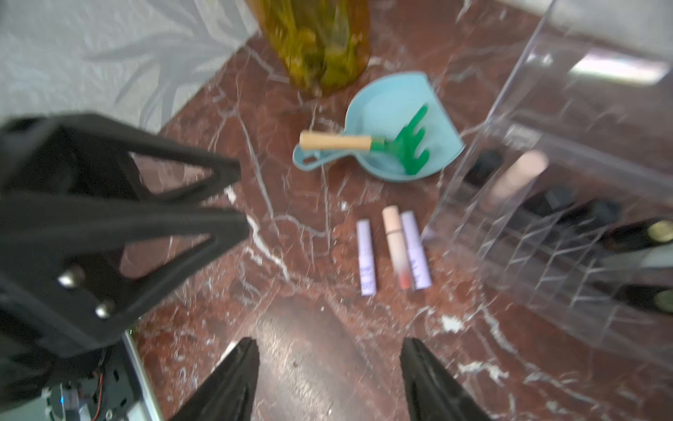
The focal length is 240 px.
From the camera's own point of view, is the organizer near [583, 106] toward its left or right?

right

Would a small leftward shift of the gripper, as seen by the wrist camera, take it away from or toward the blue dustpan near [384, 106]?

away from

